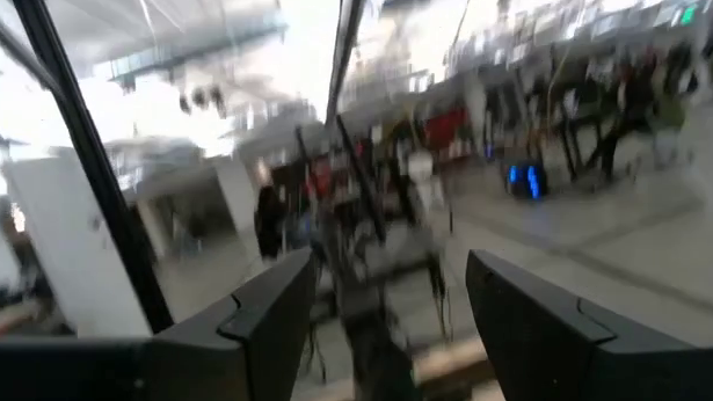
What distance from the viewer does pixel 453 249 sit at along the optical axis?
4016mm

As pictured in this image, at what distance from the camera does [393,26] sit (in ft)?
15.03

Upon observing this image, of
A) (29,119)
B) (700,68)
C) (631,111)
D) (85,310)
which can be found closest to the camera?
(29,119)

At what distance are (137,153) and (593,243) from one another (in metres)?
4.86

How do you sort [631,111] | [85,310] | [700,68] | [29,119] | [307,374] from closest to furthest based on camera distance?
[307,374], [29,119], [85,310], [631,111], [700,68]

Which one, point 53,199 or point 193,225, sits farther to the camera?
point 193,225

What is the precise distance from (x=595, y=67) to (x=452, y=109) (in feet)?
5.96

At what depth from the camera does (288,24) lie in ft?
11.32

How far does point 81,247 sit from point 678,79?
7193 mm

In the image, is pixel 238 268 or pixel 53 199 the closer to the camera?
pixel 53 199

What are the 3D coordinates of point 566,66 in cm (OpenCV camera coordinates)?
(264.5, -168.8, 471.0)

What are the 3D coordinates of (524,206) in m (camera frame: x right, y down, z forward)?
(2.078, 0.079, 4.644)

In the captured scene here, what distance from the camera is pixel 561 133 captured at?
15.395 feet

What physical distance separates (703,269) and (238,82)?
15.477ft

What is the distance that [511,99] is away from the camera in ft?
16.10

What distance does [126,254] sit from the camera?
694 millimetres

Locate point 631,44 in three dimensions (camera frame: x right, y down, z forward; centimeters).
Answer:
(343.8, -195.2, 466.5)

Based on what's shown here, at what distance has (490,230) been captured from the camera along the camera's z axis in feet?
13.94

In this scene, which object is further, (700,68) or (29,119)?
(700,68)

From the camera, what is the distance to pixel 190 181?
4.67m

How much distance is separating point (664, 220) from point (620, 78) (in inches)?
80.24

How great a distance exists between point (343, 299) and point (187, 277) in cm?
473.0

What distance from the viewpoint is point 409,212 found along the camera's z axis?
173.7cm
